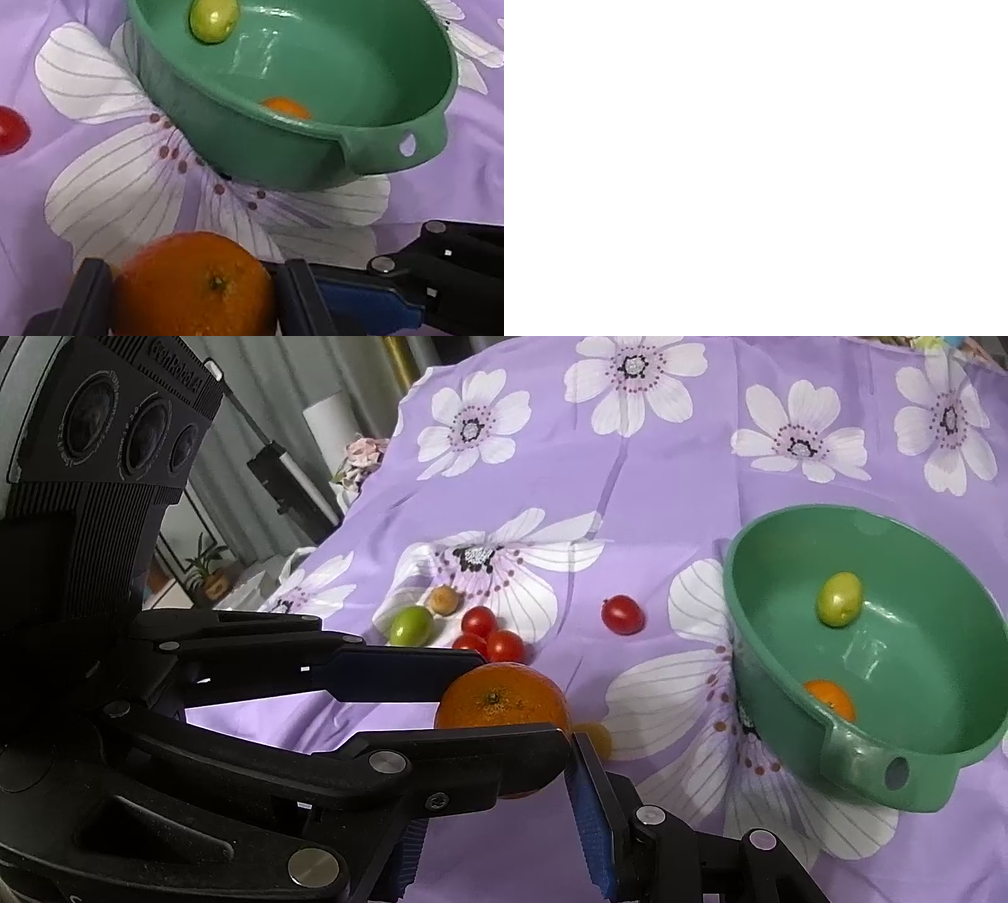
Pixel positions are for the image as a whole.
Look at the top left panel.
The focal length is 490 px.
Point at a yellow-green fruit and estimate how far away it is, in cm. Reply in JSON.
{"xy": [213, 15], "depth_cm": 33.3}
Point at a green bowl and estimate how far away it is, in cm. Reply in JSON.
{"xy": [390, 148], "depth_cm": 21.3}
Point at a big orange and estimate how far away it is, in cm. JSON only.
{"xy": [194, 307], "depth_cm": 10.5}
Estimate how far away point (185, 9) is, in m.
0.345
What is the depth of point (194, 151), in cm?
24.3
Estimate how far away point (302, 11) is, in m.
0.369
